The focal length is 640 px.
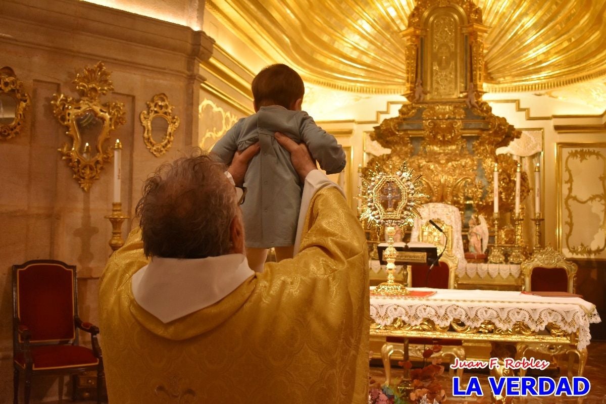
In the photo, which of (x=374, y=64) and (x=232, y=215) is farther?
(x=374, y=64)

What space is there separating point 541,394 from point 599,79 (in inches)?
270

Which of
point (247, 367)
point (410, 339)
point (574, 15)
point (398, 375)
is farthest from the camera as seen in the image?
point (574, 15)

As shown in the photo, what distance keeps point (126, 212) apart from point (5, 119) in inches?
50.6

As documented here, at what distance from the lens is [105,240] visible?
17.9ft

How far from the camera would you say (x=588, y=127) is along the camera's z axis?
998 cm

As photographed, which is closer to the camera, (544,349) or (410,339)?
(410,339)

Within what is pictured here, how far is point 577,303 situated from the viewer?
4016 mm

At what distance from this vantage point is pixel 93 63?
5398 millimetres

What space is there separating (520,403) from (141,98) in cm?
405

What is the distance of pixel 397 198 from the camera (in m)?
4.34

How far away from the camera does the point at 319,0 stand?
964 centimetres

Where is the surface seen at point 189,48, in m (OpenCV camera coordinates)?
(-1.08, -1.45, 6.03)

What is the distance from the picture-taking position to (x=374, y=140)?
34.0ft

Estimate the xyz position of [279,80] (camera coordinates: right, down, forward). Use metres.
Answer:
(-0.08, -0.39, 2.02)

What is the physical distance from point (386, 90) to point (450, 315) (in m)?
7.55

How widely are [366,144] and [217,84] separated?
443 cm

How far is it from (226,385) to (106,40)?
466 centimetres

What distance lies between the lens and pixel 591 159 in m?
9.98

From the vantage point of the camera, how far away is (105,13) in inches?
212

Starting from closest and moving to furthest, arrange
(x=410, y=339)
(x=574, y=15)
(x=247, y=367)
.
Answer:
(x=247, y=367)
(x=410, y=339)
(x=574, y=15)

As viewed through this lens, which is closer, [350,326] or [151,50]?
[350,326]

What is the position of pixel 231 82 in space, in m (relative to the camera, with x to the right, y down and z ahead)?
(-0.84, -1.40, 7.45)
